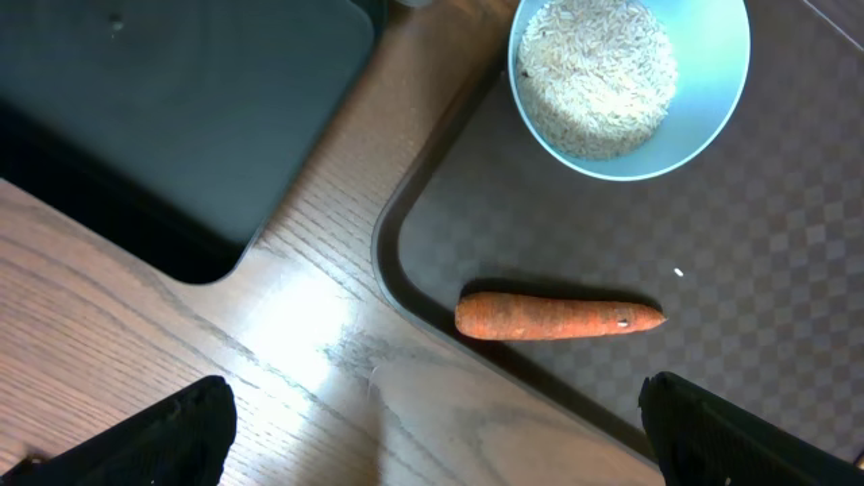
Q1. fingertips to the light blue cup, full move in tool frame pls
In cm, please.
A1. right 14.1, then up 7.5, then forward 18.2

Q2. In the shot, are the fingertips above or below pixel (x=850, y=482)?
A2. above

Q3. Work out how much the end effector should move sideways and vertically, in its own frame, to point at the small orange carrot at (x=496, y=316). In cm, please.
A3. right 3.5, then down 7.6

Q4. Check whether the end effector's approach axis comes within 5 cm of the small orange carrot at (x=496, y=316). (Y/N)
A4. N

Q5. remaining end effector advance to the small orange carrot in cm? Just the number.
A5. 13.7

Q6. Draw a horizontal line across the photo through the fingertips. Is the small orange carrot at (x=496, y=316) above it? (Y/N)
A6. Y

